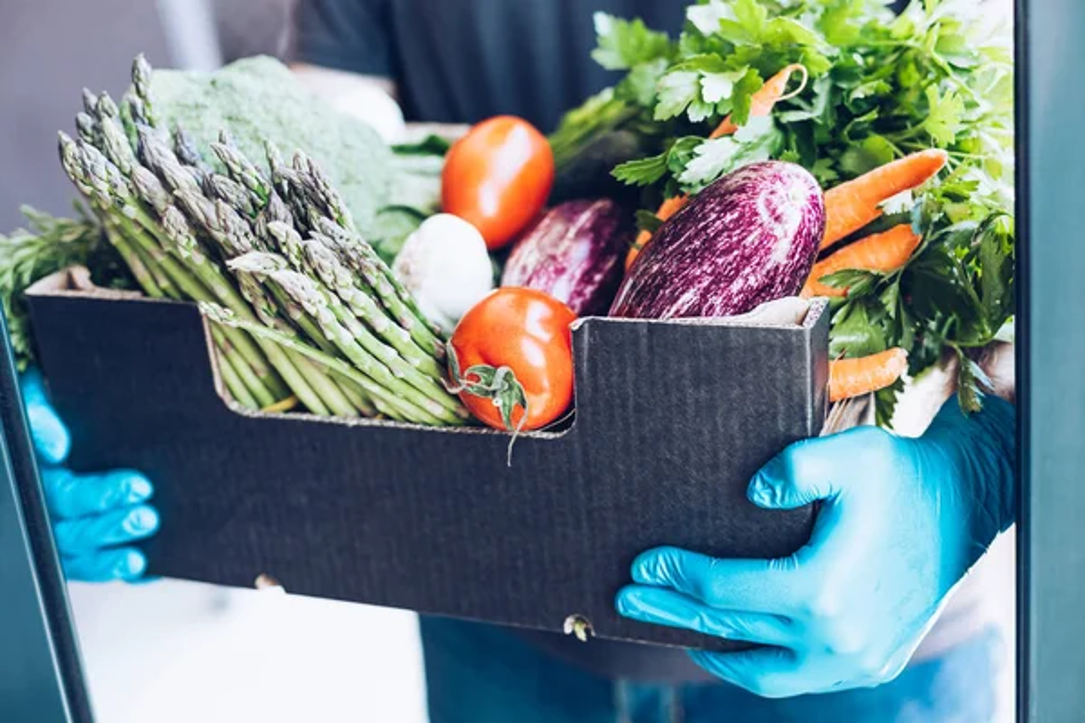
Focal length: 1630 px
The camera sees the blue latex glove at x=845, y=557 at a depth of 76.5 cm.
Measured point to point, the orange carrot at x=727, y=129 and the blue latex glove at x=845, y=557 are 24.6 cm apart.
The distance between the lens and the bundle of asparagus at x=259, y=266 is 76.4 cm.
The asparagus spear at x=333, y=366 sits 79.5 cm from the camera.
